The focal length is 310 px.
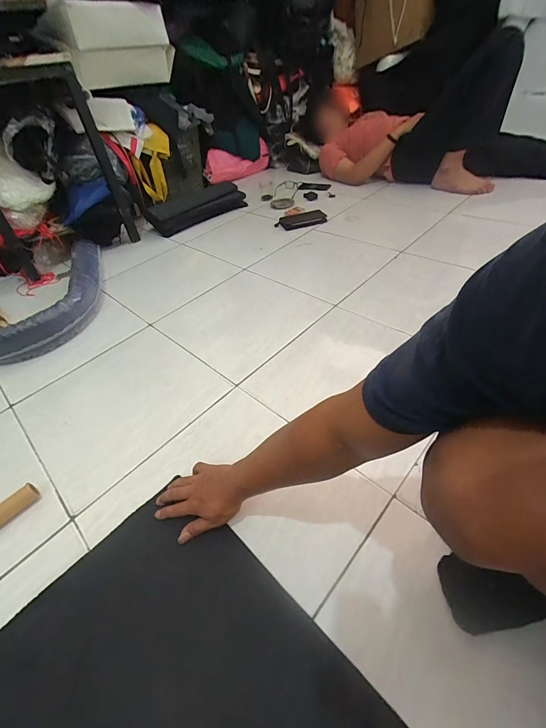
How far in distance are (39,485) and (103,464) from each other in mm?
118

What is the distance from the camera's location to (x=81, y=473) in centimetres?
62.2

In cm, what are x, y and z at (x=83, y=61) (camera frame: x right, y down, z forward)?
(-64.8, -103.5, 107.0)

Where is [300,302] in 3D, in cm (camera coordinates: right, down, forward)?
(8.5, -18.8, 96.4)

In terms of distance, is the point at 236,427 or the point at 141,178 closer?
the point at 236,427

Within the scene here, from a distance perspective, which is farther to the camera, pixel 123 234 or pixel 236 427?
pixel 123 234

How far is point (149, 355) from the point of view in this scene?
2.805 feet

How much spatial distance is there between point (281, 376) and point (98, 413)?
0.43 meters

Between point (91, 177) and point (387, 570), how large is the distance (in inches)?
59.19

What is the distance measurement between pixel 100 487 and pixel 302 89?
2242mm

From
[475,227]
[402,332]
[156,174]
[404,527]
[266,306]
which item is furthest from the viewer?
[156,174]

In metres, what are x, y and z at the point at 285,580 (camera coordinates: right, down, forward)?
(0.019, 0.317, 0.459)

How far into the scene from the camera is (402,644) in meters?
0.40

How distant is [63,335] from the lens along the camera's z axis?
0.90 meters

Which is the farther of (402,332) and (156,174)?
(156,174)

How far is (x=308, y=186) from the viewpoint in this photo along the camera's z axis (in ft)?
5.50

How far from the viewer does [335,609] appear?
1.405ft

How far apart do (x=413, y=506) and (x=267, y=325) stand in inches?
23.00

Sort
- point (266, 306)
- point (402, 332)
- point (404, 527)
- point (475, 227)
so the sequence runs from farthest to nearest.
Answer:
point (475, 227), point (266, 306), point (402, 332), point (404, 527)

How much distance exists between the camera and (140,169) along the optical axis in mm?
1302

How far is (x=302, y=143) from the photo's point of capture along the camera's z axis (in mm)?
1745

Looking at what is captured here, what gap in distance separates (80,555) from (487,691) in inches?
22.77

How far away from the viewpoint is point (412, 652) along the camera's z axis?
38.9 cm
